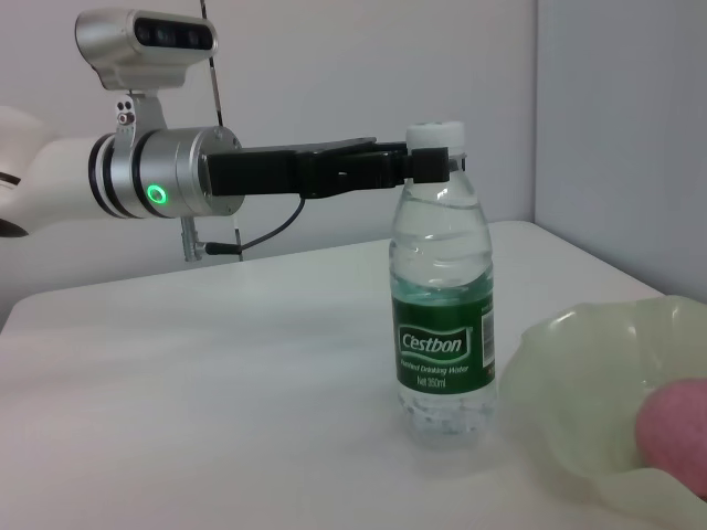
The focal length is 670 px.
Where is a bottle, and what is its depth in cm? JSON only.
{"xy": [440, 245], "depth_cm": 34.7}
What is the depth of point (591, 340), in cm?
46.5
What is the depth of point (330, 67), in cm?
73.3
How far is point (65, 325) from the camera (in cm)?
63.2
